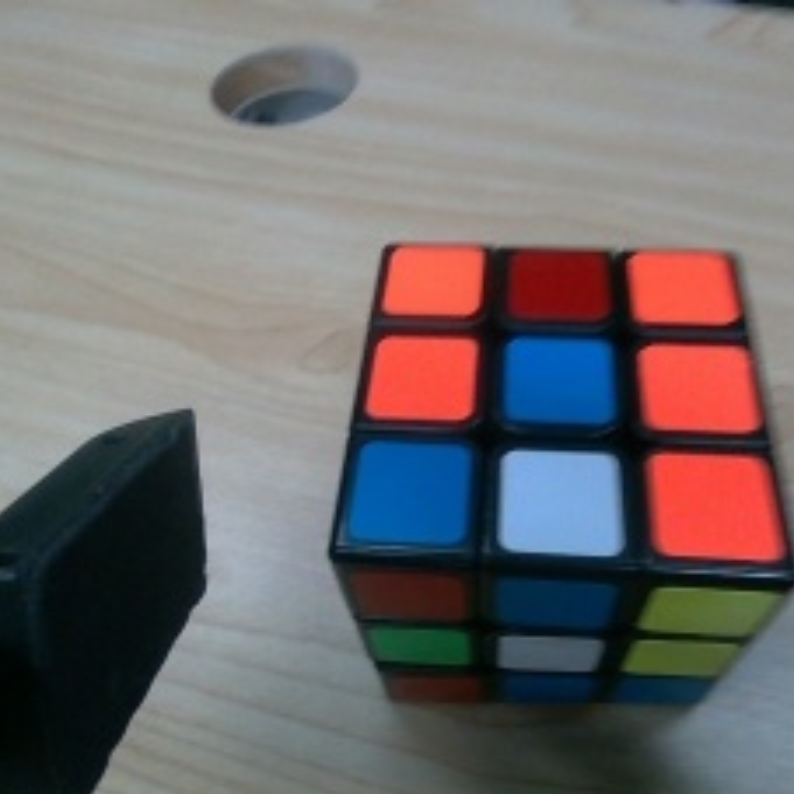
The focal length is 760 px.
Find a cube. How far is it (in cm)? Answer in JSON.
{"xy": [561, 473], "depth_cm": 8.0}
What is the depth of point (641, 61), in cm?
25.1
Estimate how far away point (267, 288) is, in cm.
19.7
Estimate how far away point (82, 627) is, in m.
0.069
